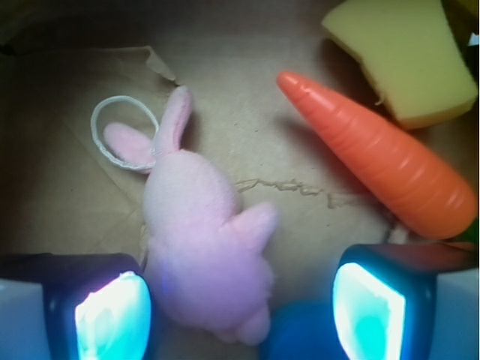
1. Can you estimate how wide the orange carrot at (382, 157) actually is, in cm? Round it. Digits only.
2
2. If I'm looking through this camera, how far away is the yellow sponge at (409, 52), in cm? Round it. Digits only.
8
